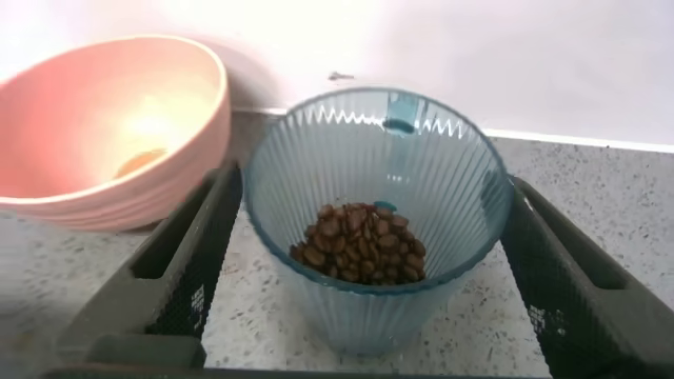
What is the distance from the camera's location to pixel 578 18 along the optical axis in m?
0.205

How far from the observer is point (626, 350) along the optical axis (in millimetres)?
62

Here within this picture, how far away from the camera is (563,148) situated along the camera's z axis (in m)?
0.264

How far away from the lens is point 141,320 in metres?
0.065

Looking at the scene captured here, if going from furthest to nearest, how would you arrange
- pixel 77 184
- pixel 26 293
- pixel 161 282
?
1. pixel 77 184
2. pixel 26 293
3. pixel 161 282

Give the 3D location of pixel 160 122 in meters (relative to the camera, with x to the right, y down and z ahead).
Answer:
(-0.134, -0.054, 0.262)

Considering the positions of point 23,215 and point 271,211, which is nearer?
point 271,211

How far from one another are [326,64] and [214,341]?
20.1cm

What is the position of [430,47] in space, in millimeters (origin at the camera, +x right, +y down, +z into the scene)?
(66, -100, 235)

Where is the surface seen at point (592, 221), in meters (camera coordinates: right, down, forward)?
(0.169, 0.019, 0.222)

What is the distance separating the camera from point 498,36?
0.221 m

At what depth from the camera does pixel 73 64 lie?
23.0 centimetres

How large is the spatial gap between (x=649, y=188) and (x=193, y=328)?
301 millimetres

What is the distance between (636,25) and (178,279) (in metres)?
0.277

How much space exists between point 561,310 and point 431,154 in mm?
79

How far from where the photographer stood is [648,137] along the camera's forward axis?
0.833ft

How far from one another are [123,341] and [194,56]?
21.6 cm

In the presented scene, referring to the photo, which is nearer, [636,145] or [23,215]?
[23,215]

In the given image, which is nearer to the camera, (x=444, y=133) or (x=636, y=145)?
(x=444, y=133)

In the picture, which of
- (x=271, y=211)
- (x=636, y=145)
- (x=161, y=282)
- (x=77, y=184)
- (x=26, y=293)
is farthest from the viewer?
(x=636, y=145)

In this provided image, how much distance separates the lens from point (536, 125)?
0.264 meters

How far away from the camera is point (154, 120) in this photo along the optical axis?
0.262 metres

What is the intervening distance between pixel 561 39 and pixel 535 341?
184mm
